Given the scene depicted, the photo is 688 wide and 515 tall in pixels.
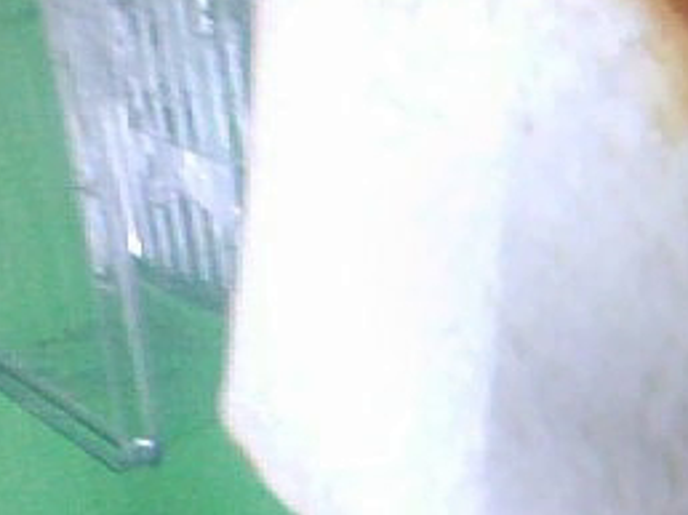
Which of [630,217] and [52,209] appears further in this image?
[52,209]

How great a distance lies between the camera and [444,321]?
0.13 m

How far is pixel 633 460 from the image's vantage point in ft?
0.35

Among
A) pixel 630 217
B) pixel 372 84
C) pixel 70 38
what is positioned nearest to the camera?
pixel 630 217

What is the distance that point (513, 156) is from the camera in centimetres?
11.8

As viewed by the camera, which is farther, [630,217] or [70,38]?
[70,38]

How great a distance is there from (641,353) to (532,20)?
1.22 inches

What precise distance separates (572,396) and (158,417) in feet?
0.60

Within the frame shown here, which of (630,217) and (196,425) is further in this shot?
(196,425)

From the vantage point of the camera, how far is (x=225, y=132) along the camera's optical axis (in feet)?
1.05

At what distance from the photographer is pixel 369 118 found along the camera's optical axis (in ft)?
0.46

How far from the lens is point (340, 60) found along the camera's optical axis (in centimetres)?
14.3

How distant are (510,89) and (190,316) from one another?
25.9cm

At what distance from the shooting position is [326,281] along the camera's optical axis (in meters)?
0.15

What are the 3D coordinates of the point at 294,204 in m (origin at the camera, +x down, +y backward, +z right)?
(-0.006, -0.157, -0.006)

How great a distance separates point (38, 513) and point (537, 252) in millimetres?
478

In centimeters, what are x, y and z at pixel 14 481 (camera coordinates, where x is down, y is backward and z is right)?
(9.3, -57.9, -13.4)

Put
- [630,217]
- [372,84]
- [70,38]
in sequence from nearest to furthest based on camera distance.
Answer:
[630,217], [372,84], [70,38]

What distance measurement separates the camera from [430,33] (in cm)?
12.8

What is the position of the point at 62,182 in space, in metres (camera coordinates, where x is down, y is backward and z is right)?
(-0.022, -0.409, -0.081)

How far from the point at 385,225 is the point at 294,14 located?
0.03 m

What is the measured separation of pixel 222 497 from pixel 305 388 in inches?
9.54

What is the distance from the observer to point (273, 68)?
0.16 m
